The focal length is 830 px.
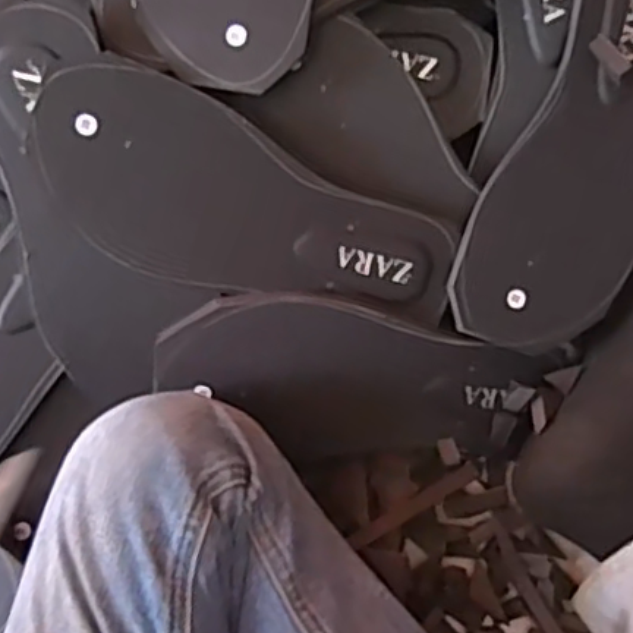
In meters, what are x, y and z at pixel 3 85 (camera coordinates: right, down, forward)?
(-0.163, -0.121, 0.437)

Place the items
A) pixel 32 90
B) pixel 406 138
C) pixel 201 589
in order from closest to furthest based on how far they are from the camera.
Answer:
1. pixel 201 589
2. pixel 32 90
3. pixel 406 138

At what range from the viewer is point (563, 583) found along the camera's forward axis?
50.0cm

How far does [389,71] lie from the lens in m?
0.478

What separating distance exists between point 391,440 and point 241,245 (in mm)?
149

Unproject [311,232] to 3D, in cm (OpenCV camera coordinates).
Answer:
(-0.2, -4.9, 47.2)

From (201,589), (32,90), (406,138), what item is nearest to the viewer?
(201,589)

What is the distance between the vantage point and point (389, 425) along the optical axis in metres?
0.504

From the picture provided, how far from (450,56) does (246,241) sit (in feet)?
0.553

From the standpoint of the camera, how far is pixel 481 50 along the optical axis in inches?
19.42

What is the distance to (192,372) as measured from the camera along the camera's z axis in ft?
1.597

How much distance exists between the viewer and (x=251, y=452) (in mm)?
430

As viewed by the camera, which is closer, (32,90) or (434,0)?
(32,90)

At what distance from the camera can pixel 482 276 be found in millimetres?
482

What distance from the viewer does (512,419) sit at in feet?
1.647

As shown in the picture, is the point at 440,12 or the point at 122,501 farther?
the point at 440,12

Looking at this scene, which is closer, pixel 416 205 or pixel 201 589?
pixel 201 589

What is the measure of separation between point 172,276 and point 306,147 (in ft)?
0.357

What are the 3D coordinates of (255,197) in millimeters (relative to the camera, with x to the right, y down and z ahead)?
(-33, -68, 464)

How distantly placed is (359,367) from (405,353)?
2.8cm

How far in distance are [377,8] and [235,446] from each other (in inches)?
10.66

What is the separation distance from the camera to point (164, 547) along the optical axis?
393 mm

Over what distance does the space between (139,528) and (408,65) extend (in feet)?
0.995
